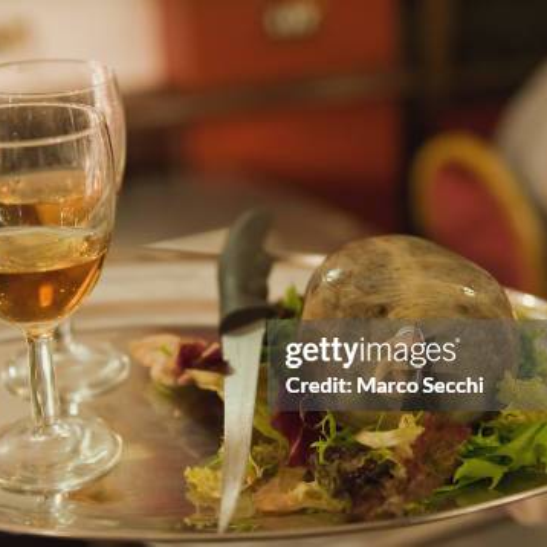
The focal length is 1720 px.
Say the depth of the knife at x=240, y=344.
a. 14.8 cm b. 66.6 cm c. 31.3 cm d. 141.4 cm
b
